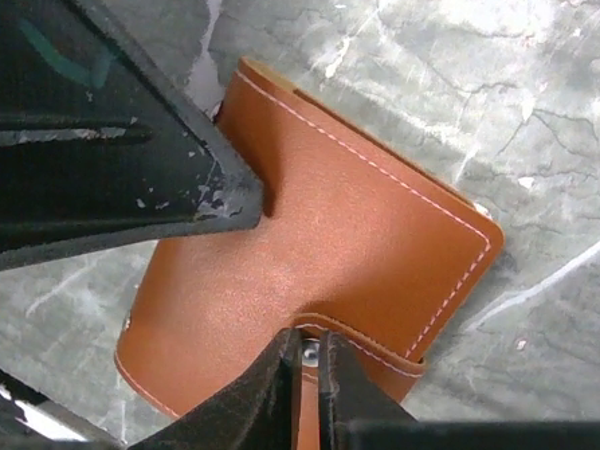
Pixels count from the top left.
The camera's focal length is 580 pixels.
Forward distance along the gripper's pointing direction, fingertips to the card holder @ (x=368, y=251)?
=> 1.7cm
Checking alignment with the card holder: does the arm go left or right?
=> right
